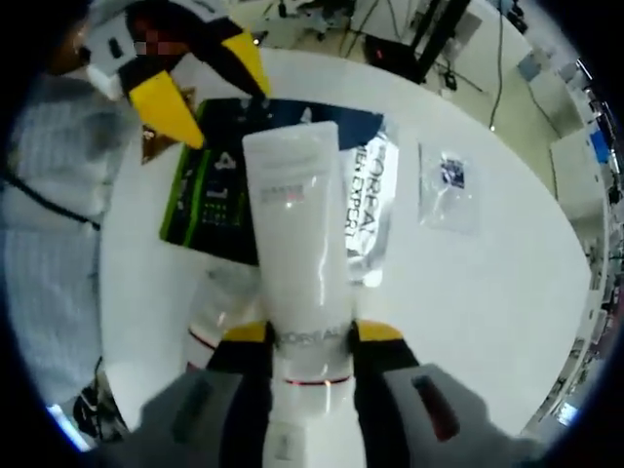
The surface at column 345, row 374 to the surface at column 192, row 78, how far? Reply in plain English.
The direct distance between the surface at column 345, row 374 and the surface at column 192, row 78 works out to 27.9cm.
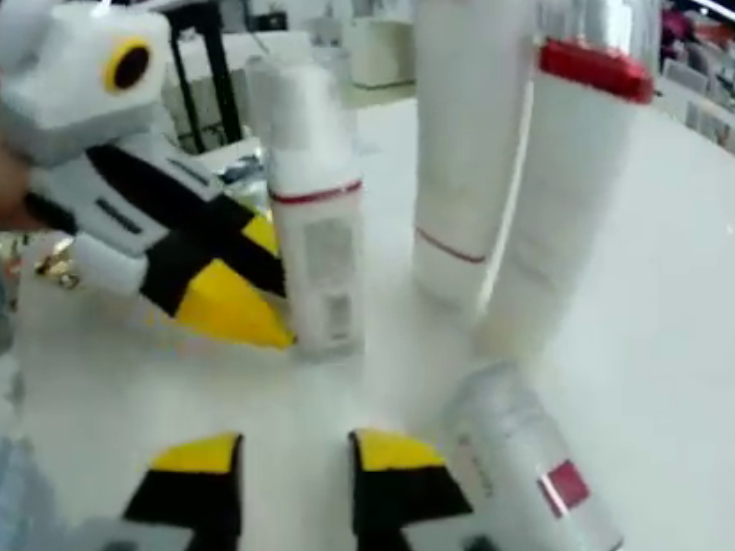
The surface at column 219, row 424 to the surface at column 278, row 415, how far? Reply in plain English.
The direct distance between the surface at column 219, row 424 and the surface at column 278, row 415 works out to 2.5cm.
